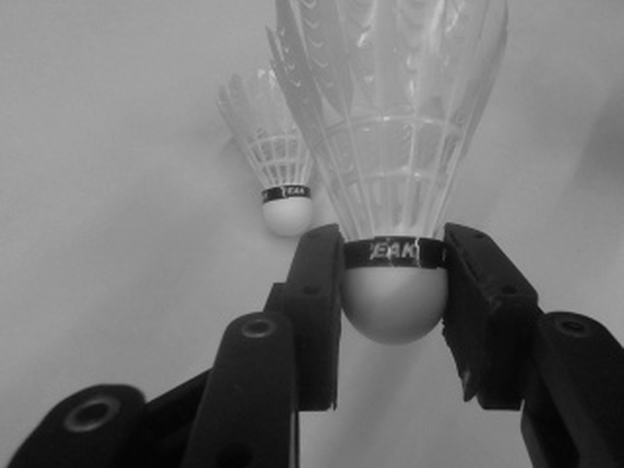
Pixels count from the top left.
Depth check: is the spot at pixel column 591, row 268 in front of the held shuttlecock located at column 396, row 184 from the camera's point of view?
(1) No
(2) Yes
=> (1) No
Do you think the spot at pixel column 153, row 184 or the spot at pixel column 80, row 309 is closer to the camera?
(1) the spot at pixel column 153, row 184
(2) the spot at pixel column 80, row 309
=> (2) the spot at pixel column 80, row 309
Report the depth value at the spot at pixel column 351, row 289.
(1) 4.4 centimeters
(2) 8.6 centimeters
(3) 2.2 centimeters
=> (2) 8.6 centimeters
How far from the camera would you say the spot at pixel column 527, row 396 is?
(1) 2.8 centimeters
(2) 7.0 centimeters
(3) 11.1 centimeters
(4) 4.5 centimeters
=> (2) 7.0 centimeters
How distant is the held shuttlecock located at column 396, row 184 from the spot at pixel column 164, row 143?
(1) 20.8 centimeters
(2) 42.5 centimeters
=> (1) 20.8 centimeters
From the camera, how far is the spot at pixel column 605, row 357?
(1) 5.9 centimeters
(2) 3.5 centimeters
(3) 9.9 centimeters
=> (1) 5.9 centimeters
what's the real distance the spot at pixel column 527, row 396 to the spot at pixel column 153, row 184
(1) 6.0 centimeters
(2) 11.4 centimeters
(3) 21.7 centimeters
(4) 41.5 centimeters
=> (3) 21.7 centimeters
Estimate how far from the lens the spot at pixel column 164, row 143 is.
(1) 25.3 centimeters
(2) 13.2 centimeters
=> (1) 25.3 centimeters
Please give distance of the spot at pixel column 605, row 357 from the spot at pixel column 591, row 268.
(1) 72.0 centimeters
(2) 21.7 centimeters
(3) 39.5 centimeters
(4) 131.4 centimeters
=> (2) 21.7 centimeters
